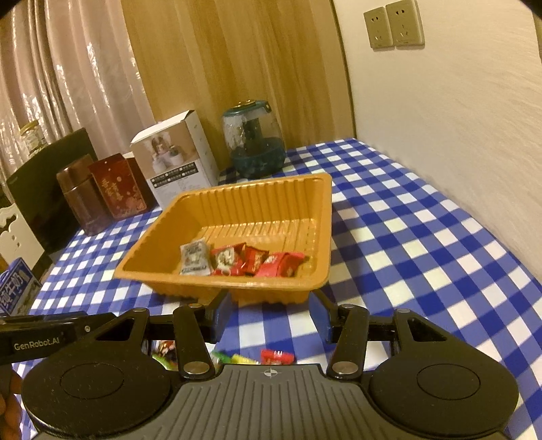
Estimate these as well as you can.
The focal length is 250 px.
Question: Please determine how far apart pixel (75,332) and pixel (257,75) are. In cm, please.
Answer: 61.7 centimeters.

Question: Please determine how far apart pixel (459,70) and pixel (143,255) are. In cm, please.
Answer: 53.1 centimeters.

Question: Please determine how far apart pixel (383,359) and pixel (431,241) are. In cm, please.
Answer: 18.4 centimeters.

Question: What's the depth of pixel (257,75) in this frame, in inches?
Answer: 20.9 inches.

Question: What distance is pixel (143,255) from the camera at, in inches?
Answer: 13.3 inches.

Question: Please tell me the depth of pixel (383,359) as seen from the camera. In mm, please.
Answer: 193 millimeters.

